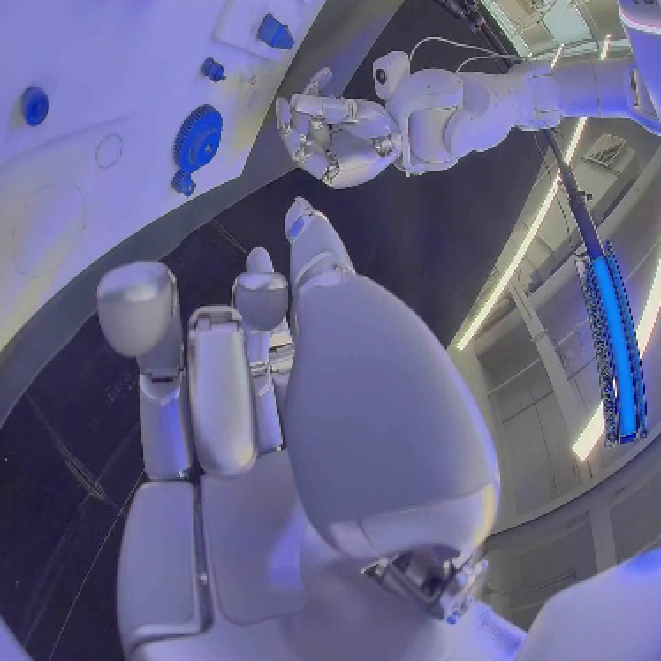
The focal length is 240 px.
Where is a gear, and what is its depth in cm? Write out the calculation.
Position in the image: (195, 136)
Endpoints: (182, 170), (213, 108)
Size in the image = √((213 - 182)² + (170 - 108)²) = 69 px
Real size ≈ 5.8 cm
Distance from the camera = focal length × real size / size in the image = 240 × 5.8 / 69 = 20.2 cm
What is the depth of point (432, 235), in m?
1.104
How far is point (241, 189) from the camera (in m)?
0.436
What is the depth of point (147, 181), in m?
0.178
